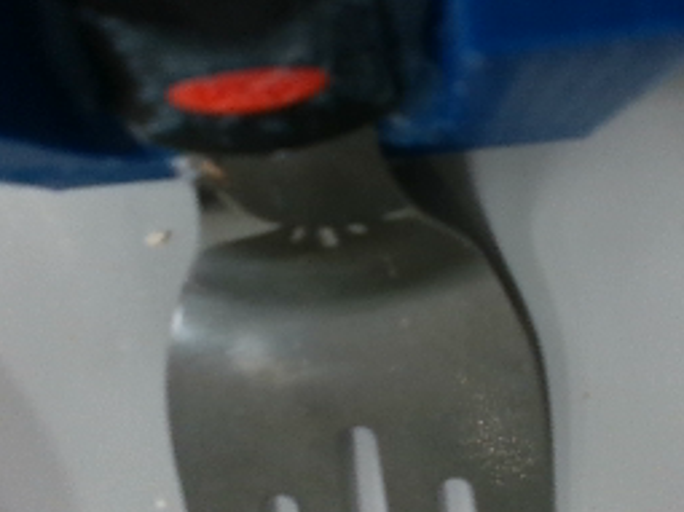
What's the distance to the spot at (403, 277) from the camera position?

Around 8.5 centimeters

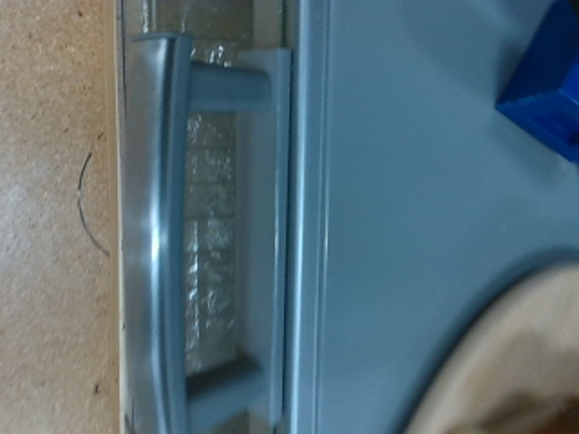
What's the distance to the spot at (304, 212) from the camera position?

Around 19.2 centimeters

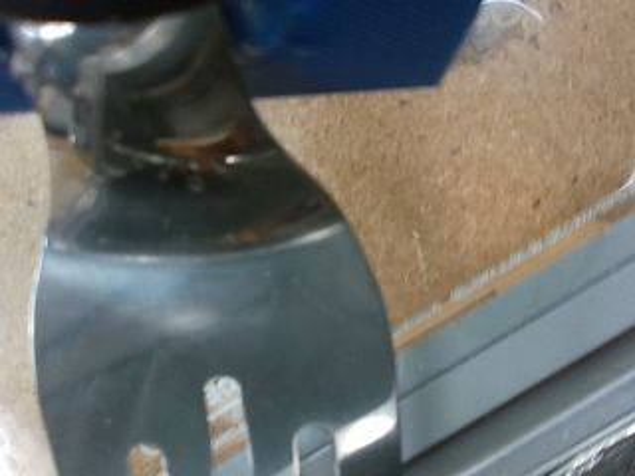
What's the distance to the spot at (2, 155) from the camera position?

Around 20.9 centimeters

